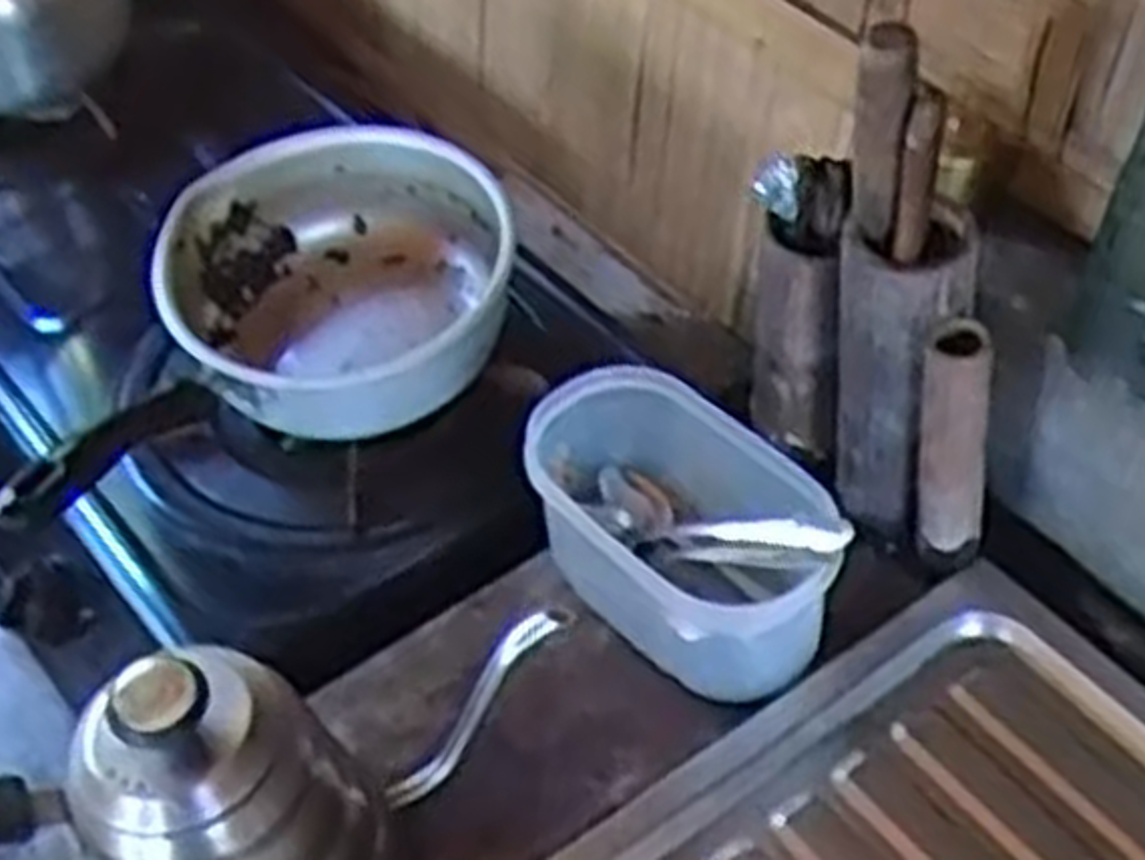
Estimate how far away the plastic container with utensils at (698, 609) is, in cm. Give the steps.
Edge pixels: (532, 410), (821, 640)
True span ≈ 17.9 cm
Span in pixels = √((821 - 532)² + (640 - 410)²) = 369 px
Focal length ≈ 1610 px
Distance = focal length × true span / span in pixels = 1610 × 17.9 / 369 = 78.1 cm
